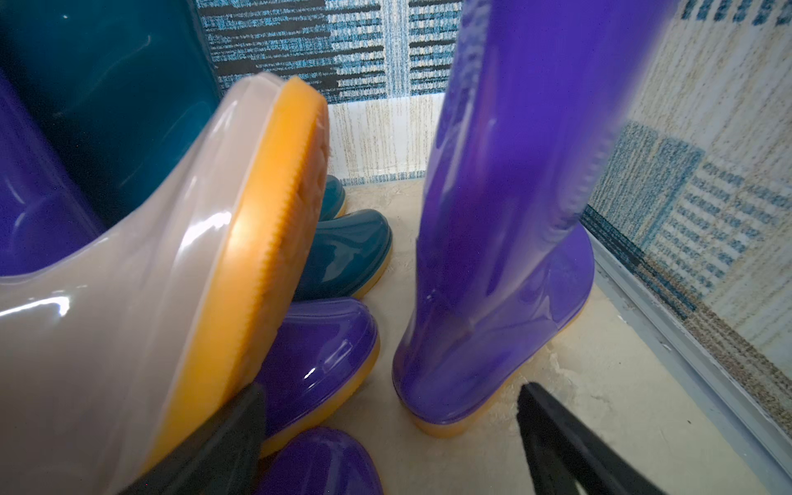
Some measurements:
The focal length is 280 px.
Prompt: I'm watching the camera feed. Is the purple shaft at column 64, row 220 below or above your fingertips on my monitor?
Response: above

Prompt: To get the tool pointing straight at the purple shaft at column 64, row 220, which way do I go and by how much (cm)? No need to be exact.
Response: 15cm left, then 4cm up

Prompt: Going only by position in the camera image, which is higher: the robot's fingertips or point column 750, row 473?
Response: the robot's fingertips

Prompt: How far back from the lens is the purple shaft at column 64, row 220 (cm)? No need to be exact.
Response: about 13cm

